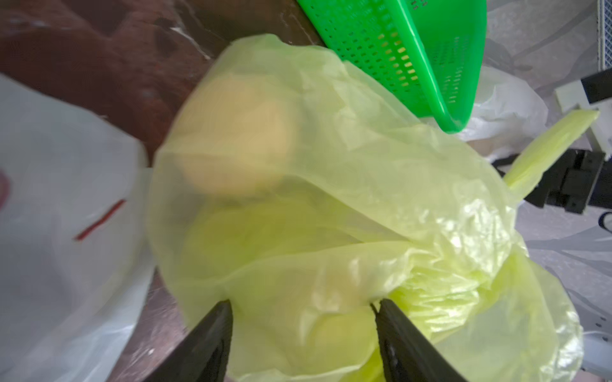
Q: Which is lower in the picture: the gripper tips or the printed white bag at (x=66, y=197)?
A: In the picture, the gripper tips appear lower than the printed white bag at (x=66, y=197).
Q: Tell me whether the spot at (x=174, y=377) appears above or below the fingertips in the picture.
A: In the picture, the spot at (x=174, y=377) is below the fingertips.
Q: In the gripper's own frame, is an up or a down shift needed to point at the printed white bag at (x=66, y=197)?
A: Move the gripper up.
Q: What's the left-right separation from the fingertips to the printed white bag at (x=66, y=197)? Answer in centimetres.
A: Best guess: 10.6 cm left.
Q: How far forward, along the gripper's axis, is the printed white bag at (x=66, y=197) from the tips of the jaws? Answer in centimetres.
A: Estimated 2.2 cm.
